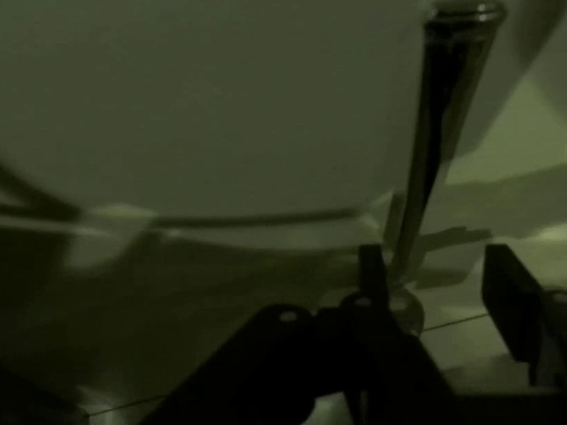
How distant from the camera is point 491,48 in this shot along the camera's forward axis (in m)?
0.11

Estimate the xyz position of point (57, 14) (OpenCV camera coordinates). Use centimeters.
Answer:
(-4.0, -3.5, 9.6)

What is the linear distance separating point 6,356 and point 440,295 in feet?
0.59

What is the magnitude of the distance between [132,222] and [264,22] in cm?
7.5

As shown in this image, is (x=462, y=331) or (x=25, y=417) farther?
(x=462, y=331)

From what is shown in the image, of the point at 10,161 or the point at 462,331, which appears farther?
the point at 462,331

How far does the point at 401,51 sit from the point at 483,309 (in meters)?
0.18

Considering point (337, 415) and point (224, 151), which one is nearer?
point (224, 151)

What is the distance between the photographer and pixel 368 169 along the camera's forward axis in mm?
142

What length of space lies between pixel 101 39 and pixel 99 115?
0.065ft

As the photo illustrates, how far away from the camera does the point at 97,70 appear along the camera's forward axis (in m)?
0.11

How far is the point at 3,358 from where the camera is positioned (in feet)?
0.67

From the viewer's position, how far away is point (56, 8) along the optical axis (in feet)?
0.31

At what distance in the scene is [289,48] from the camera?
0.10 meters

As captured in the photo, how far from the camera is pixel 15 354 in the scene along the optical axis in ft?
0.68

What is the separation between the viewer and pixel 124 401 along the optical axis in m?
0.27

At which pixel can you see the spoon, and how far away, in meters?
(427, 141), 0.135 meters

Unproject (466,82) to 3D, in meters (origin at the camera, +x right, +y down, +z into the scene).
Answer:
(0.045, -0.032, 0.119)
